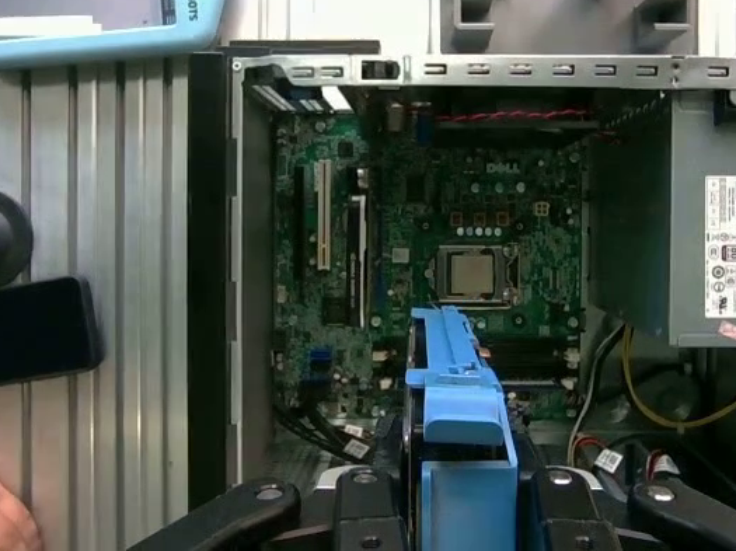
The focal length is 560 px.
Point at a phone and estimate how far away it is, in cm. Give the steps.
Pixel: (32, 332)
Edges: (23, 285), (38, 379)
Apparent span = √((38 − 23)² + (379 − 285)²) = 95 px
Actual span ≈ 7.8 cm
Distance = focal length × actual span / apparent span = 560 × 7.8 / 95 = 46.0 cm
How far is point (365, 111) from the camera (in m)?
0.424
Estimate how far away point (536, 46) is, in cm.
44.8
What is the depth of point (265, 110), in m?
0.398
